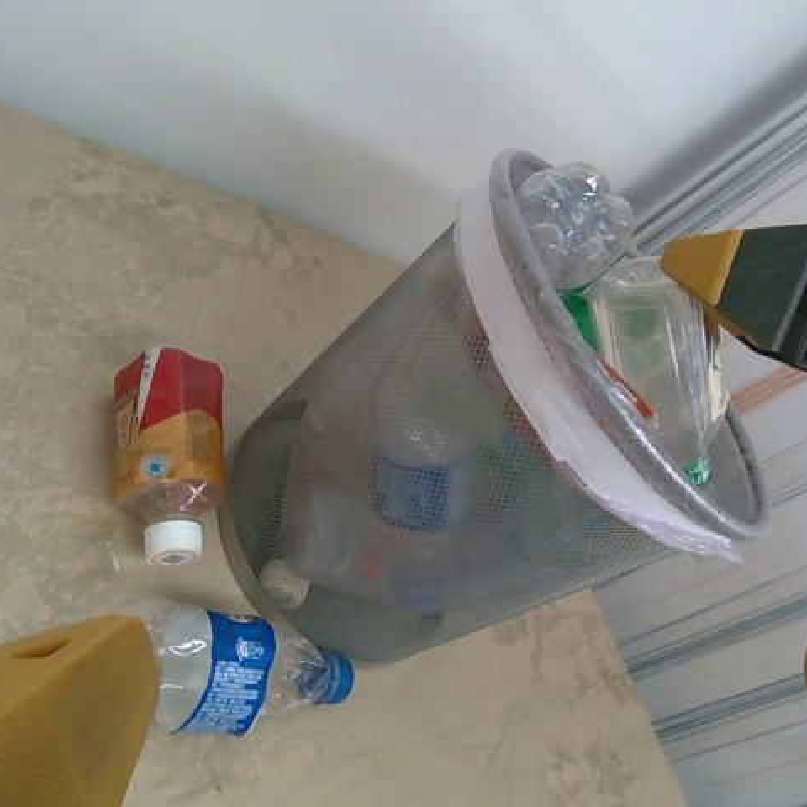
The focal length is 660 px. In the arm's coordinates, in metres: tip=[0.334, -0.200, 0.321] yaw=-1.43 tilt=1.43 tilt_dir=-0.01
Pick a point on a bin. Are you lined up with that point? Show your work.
Bin: pixel (358, 421)
Spot straight below the gripper: left of the image
Error right in the image ≈ 0.068 m
Error up in the image ≈ 0.230 m
Image right, in the arm's axes = (cos(yaw), sin(yaw)) = (cos(-1.43), sin(-1.43)) = (0.140, -0.990)
Image up, in the arm's axes = (-sin(yaw), cos(yaw)) = (0.990, 0.140)
Move = error right × image right + error up × image up = 0.068 × (0.140, -0.990) + 0.230 × (0.990, 0.140) = (0.237, -0.035) m
New position = tip + move = (0.334, -0.200) + (0.237, -0.035) = (0.571, -0.235) m
Length of the move = √(0.237² + (-0.035)²) = 0.240 m
Lined up (within 0.02 m)? 0.240 ≥ 0.02, so no
